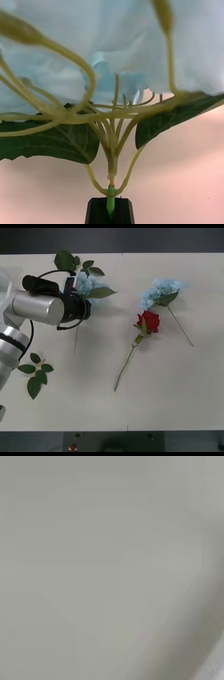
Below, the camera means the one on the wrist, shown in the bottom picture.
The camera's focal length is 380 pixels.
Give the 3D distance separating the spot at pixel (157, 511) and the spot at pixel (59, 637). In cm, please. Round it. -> 10 cm
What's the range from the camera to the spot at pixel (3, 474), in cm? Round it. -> 24 cm
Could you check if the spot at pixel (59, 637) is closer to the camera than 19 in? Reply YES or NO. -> YES
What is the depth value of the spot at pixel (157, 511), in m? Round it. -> 0.24 m
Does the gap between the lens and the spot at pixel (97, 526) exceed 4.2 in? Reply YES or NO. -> YES
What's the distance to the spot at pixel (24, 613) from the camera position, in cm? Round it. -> 23 cm
